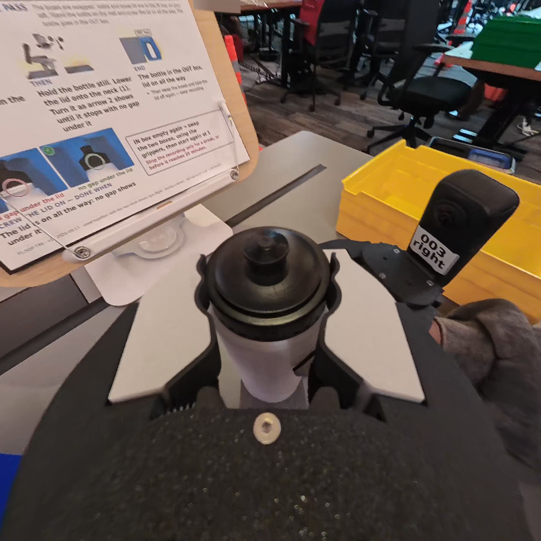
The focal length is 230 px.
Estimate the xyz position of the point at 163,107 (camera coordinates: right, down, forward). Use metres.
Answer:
(-0.118, -0.180, 0.250)

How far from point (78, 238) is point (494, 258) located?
17.39 inches

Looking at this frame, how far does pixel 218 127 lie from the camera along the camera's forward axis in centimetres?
29.2

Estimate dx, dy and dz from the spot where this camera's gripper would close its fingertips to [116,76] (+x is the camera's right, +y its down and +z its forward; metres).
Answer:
(-0.148, -0.179, 0.078)

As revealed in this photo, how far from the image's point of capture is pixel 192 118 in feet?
0.889

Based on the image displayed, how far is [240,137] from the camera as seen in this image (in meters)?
0.312

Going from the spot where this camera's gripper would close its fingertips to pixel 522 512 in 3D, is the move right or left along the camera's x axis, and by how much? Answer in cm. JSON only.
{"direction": "right", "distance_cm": 4.8}

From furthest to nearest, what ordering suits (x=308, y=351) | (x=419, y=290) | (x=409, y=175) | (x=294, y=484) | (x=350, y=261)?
(x=409, y=175)
(x=419, y=290)
(x=308, y=351)
(x=350, y=261)
(x=294, y=484)

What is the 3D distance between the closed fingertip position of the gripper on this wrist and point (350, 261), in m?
0.051

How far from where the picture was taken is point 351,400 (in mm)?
67

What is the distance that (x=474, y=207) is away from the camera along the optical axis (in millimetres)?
141

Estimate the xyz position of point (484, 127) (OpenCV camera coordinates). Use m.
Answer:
(1.168, -0.781, 1.237)

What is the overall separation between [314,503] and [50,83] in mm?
320

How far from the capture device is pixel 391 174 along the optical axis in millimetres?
471

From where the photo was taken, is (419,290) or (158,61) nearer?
(419,290)

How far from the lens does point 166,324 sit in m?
0.079

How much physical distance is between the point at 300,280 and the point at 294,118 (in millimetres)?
2806

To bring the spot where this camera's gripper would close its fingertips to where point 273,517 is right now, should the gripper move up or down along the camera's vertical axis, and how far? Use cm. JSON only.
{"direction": "down", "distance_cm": 5.1}

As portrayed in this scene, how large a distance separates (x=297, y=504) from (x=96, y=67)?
1.086ft

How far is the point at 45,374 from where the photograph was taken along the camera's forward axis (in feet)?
0.890

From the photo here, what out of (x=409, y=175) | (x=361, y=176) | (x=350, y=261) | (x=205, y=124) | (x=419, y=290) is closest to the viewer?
(x=350, y=261)

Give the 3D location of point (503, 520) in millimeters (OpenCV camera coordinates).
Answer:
(42, 45, 41)

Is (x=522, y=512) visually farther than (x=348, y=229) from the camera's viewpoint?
No

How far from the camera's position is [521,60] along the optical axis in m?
0.992

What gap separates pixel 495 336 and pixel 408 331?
224 millimetres

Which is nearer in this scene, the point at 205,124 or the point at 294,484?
the point at 294,484

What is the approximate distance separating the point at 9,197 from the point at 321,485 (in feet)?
0.948
